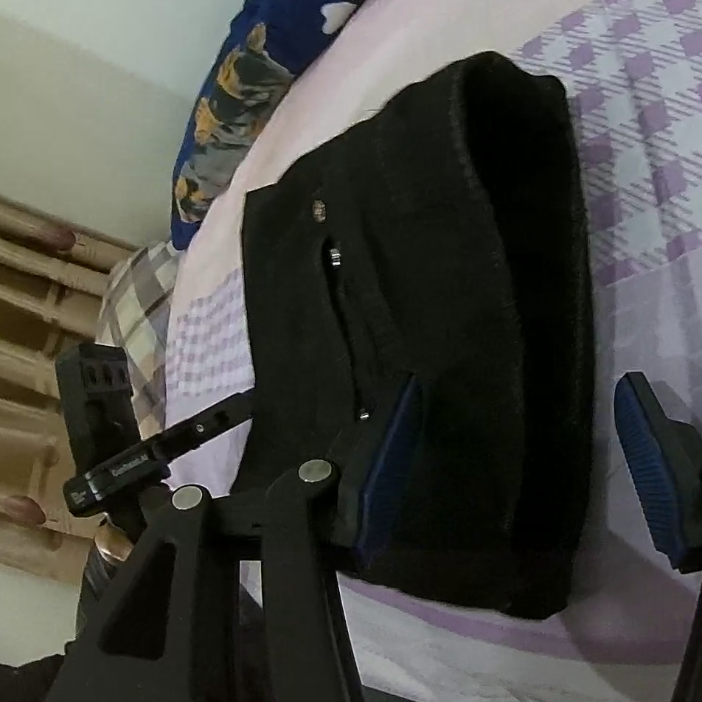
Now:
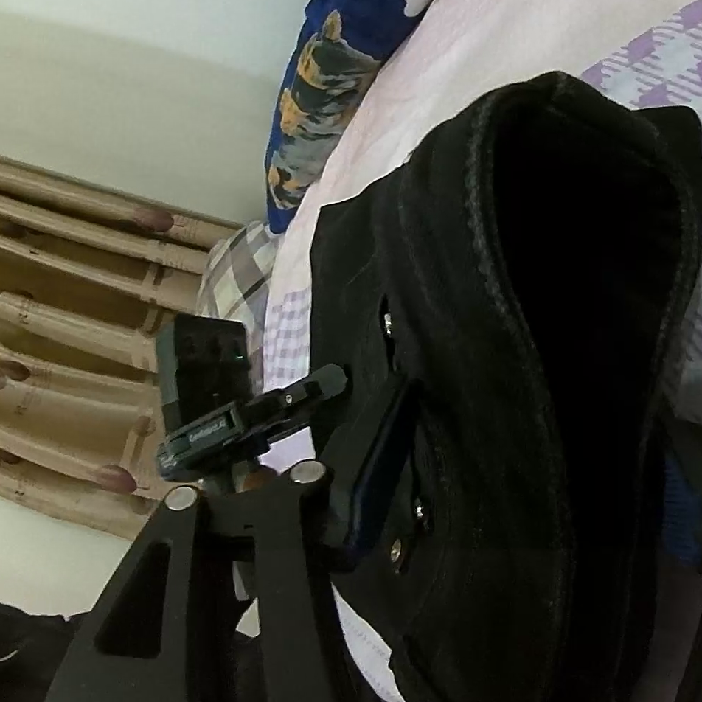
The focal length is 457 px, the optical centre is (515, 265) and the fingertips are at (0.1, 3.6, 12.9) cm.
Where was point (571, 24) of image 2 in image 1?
[468, 42]
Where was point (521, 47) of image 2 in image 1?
[423, 62]
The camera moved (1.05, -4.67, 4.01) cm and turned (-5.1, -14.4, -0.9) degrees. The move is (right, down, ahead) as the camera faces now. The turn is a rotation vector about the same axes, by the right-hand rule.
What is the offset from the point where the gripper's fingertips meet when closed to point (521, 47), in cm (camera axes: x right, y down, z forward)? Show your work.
Match in image 1: (423, 62)
Lens distortion: too large to triangulate
Estimated depth ≈ 22.6 cm
Right of the camera ≈ 0.3 cm
Down from the camera ≈ -11.7 cm
From the fingertips = (right, down, depth) - fingertips = (0.3, -11.7, 22.6) - (0.1, 3.6, 12.9) = (0.2, -15.3, 9.7) cm
If I closed now, would that point be between the fingertips? no
